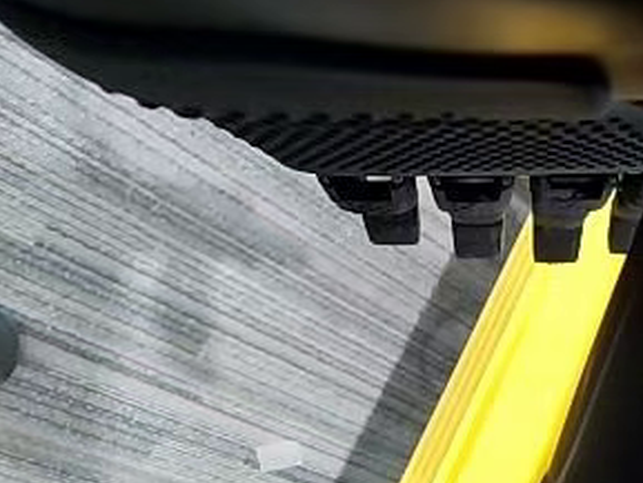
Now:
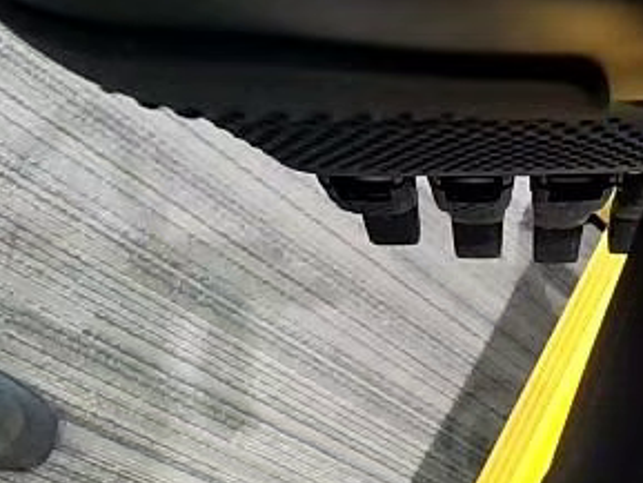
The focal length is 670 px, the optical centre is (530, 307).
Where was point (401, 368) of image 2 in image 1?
[368, 280]
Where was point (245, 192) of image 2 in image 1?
hidden
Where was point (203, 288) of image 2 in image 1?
[156, 197]
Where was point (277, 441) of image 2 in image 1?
[244, 354]
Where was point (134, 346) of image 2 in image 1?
[90, 258]
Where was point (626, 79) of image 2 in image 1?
on the gripper
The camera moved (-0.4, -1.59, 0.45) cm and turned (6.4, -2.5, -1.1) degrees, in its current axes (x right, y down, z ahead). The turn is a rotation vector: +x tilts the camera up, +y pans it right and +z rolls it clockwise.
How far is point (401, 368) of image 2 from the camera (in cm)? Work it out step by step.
Match in image 1: (368, 280)
Lens distortion: small
With the camera's turn undone = (368, 280) rotated by (-6.4, 2.5, 1.1) degrees = (398, 352)
Shift in y = 352 - 368 = -16 px
Pixels from centre = 352 - 307 = 45 px
Depth = (focal length * move down - pixels from centre * move ahead) / shift = (670 * (-1.59) - 45 * 0.45) / (-16) = (-1065.3 - 20.25) / (-16) = -1085.55 / (-16) = 67.8 cm
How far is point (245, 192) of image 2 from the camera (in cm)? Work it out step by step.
Match in image 1: hidden, so can't triangulate
Estimated depth ≈ 58.6 cm
